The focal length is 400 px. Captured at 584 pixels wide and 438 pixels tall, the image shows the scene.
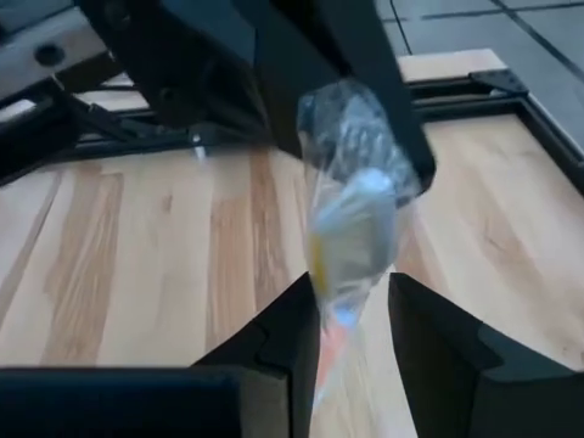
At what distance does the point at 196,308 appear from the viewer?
1.165 feet

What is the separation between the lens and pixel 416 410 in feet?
0.271

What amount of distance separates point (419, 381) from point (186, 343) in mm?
286

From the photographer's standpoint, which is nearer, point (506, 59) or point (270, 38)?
point (270, 38)

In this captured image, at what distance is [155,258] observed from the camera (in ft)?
1.295

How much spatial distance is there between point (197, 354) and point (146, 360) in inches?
1.61

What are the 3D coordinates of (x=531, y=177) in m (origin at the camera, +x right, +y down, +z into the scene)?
(0.272, -0.048, 0.431)

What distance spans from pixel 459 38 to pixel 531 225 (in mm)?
2620

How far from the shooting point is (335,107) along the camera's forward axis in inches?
2.72

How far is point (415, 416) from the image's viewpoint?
83mm

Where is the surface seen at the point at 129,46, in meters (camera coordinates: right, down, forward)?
(-0.036, -0.039, 0.091)

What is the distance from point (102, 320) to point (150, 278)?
0.173 feet

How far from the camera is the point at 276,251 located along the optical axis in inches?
15.32

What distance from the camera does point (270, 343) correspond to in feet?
0.217

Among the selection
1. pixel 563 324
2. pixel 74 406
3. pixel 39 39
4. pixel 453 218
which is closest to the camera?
pixel 74 406

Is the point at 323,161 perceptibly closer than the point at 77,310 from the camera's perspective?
Yes

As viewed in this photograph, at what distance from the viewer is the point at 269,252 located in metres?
0.390
